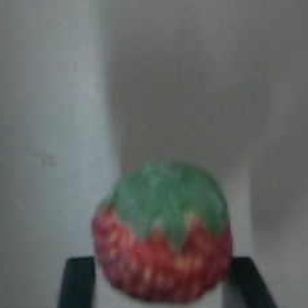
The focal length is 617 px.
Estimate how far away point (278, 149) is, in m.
0.167
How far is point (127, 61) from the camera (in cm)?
16.6
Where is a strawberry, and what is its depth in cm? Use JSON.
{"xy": [161, 232], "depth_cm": 14.4}
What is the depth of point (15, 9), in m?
0.167
